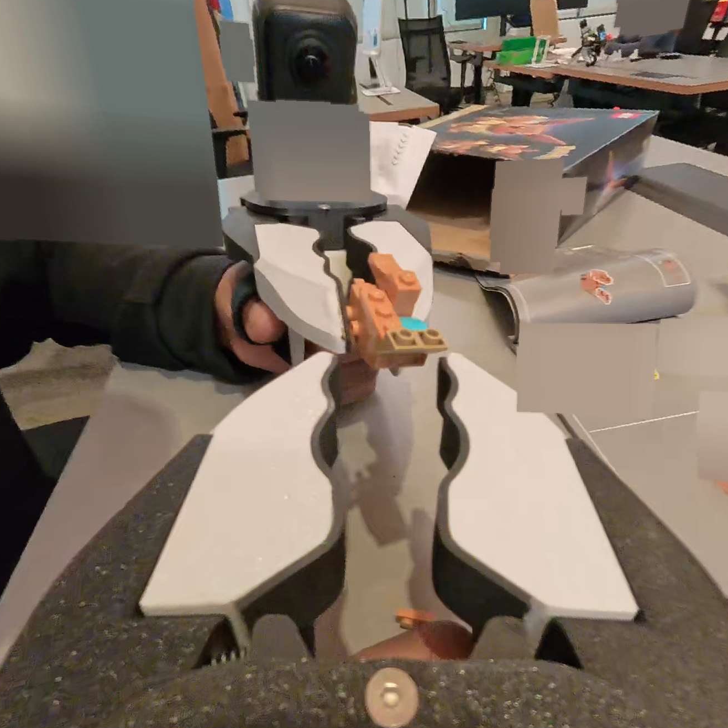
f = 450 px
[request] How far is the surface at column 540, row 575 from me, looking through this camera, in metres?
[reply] 0.064 metres or so.
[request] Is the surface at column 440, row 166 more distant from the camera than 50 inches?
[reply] No.
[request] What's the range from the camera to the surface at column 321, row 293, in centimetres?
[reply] The camera is 15.3 centimetres from the surface at column 321, row 293.
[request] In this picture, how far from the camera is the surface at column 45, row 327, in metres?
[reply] 0.367 metres, roughly.
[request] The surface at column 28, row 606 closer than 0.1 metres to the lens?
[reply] No.
